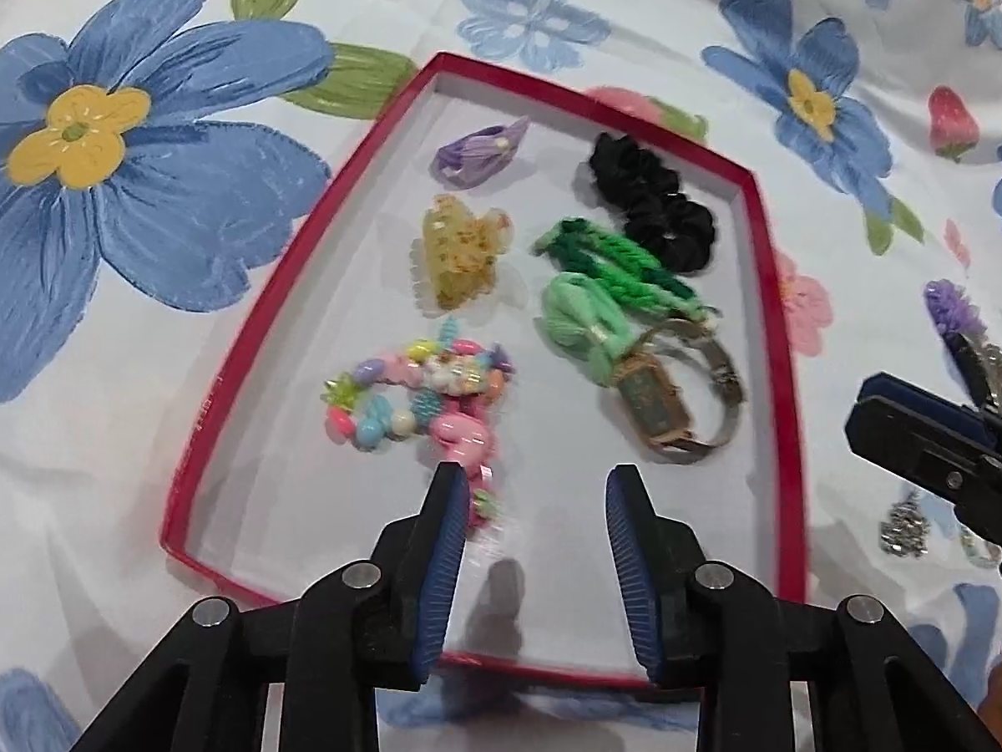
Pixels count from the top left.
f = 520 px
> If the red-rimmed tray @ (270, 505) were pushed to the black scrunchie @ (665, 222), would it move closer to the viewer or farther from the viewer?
farther
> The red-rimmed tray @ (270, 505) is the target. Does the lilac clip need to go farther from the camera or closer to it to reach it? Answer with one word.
closer
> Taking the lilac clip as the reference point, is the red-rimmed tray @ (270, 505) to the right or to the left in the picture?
left
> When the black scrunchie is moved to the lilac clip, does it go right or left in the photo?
left
